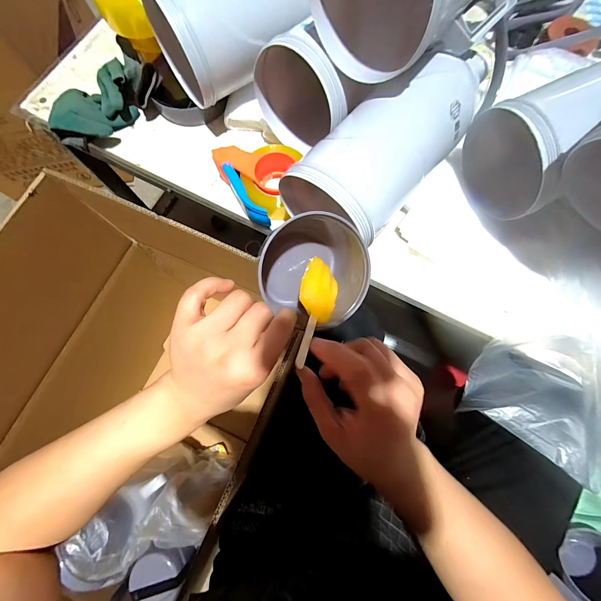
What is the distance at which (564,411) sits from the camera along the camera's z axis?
390 millimetres

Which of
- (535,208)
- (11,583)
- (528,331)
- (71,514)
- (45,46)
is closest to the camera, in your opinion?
(11,583)

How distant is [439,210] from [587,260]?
0.221m

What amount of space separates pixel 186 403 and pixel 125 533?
1.913 feet

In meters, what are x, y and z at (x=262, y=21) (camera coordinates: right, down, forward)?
(-0.062, -0.454, 0.460)

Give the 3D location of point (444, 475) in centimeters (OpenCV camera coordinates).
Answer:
(13.2, 15.9, 25.8)

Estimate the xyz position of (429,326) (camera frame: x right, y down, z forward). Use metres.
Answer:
(0.397, 0.079, 0.868)

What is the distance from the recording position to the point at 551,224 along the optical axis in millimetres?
450

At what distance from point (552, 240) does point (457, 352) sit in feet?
1.406

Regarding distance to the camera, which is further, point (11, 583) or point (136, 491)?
point (136, 491)

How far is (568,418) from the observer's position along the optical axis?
38.4 cm

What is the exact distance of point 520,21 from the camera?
61.2 centimetres

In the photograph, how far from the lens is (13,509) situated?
0.749 feet

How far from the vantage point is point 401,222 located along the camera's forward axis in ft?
1.714

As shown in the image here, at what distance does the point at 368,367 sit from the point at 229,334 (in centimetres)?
10.9

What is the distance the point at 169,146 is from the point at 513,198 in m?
0.615

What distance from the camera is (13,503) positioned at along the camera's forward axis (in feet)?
0.756

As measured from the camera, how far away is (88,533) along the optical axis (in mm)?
549

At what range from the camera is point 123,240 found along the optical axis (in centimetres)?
65.8

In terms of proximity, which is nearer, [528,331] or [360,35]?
[528,331]

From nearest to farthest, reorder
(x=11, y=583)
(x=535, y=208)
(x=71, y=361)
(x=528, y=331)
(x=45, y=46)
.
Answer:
(x=11, y=583), (x=535, y=208), (x=528, y=331), (x=71, y=361), (x=45, y=46)

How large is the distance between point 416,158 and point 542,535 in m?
0.574

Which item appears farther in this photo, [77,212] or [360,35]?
[360,35]
